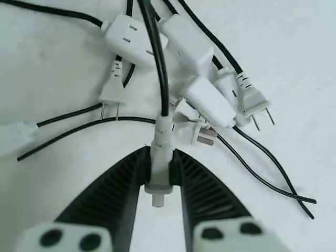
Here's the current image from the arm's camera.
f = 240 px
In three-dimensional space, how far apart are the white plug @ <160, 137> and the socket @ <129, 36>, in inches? Roughly 4.5in in a straight line.
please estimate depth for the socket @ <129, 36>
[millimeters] Roughly 198mm from the viewpoint.
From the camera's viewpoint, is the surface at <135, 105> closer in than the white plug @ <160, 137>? no
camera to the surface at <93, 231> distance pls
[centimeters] 7.5cm from the camera.
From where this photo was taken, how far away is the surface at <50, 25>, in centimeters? It's about 21.9cm away.
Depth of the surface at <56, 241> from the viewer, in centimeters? Somewhere near 7.0cm.
